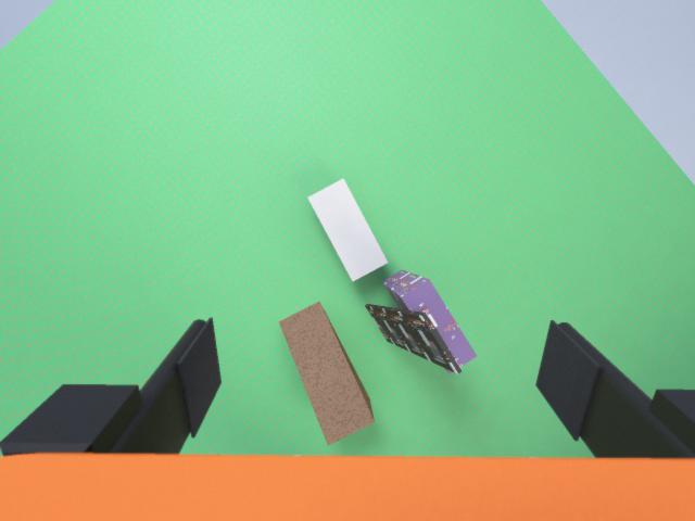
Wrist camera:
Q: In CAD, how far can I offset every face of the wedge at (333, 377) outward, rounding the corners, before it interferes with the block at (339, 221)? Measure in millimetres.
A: 51
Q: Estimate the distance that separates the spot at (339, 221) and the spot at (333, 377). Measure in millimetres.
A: 188
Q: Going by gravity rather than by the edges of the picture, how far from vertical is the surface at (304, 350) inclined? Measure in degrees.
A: 66
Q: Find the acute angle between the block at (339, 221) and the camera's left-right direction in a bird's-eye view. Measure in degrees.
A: 62
